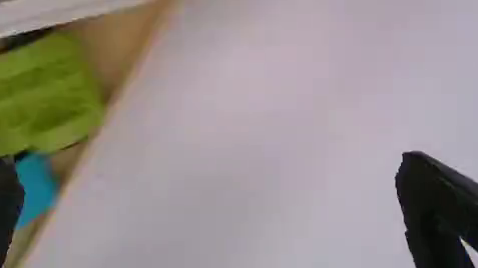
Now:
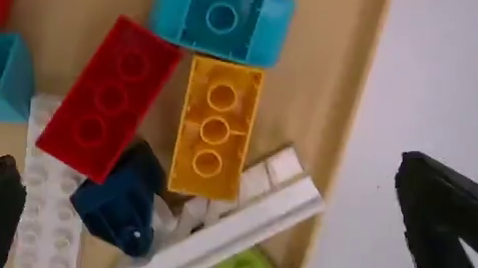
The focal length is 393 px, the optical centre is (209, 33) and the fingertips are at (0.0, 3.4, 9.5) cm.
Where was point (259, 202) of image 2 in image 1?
out of view
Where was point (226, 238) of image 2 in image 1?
[49, 9]
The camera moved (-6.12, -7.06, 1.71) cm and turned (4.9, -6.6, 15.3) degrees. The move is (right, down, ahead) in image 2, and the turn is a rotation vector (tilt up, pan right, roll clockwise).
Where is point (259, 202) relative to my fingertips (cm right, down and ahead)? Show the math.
In image 1: out of view, so can't triangulate
Estimated depth: about 17.9 cm
Right of the camera = (x - centre x) * depth / focal length = (259 - 209) * 17.9 / 393 = 2.3 cm
Down from the camera = (y - centre y) * depth / focal length = (202 - 33) * 17.9 / 393 = 7.7 cm
From the fingertips = (right, down, depth) - fingertips = (2.3, 7.7, 17.9) - (0.0, 3.4, 9.5) = (2.3, 4.3, 8.4) cm
Is that point where the fingertips would close? no
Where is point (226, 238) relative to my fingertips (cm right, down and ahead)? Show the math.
In image 1: (49, 9)
Lens distortion: small
With the camera's turn undone = (49, 9) rotated by (-4.9, 6.6, -15.3) degrees = (103, 78)
Disparity in y = 78 - 238 = -160 px
Pixels from centre = 78 - 33 = 45 px
Depth = (focal length * move down - pixels from centre * move ahead) / disparity = (393 * (-7.06) - 45 * 1.71) / (-160) = (-2774.58 - 76.95) / (-160) = -2851.53 / (-160) = 17.8 cm
Right of the camera = (x - centre x) * depth / focal length = (226 - 209) * 17.8 / 393 = 0.8 cm
Down from the camera = (y - centre y) * depth / focal length = (238 - 33) * 17.8 / 393 = 9.3 cm
From the fingertips = (right, down, depth) - fingertips = (0.8, 9.3, 17.8) - (0.0, 3.4, 9.5) = (0.8, 5.9, 8.3) cm
Is that point where the fingertips would close? no
